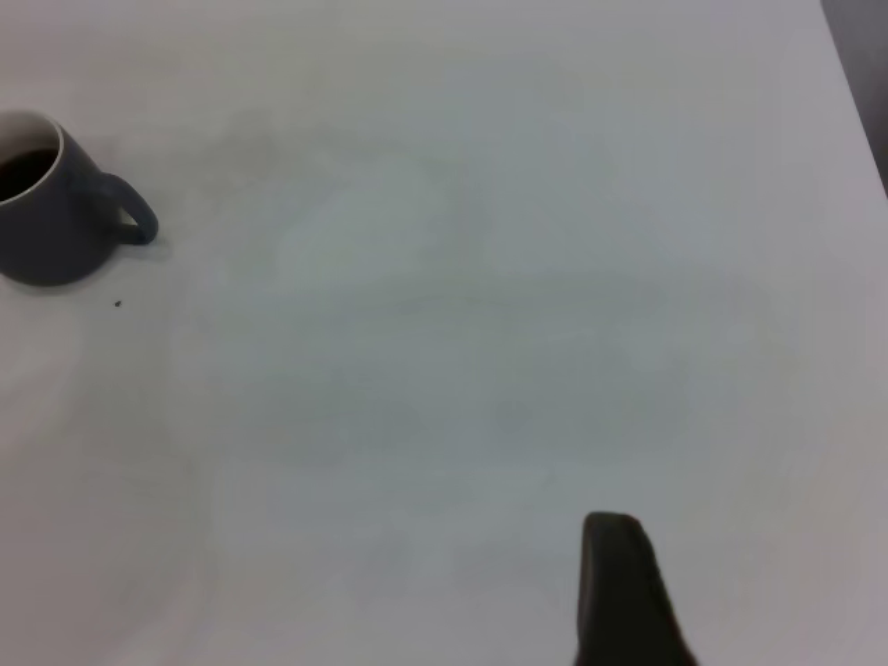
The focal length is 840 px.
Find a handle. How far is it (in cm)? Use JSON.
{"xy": [108, 186], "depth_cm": 48.4}
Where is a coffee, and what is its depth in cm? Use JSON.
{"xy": [22, 172], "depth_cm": 50.9}
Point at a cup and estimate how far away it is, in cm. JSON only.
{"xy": [63, 225], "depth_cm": 47.2}
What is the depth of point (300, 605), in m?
0.406
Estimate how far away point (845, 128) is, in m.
0.545
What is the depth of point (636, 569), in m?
0.105
